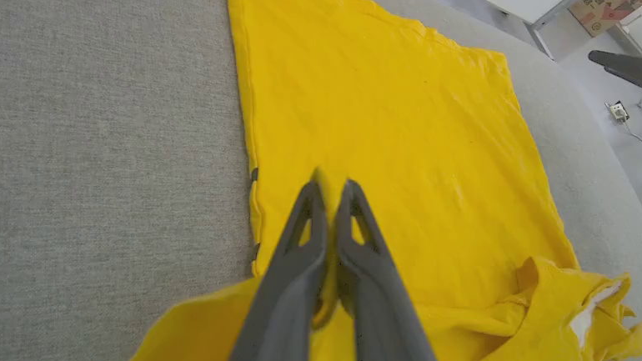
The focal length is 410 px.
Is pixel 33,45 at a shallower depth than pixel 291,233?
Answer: No.
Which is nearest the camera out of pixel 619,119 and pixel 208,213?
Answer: Pixel 208,213.
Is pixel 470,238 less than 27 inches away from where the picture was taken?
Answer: Yes.
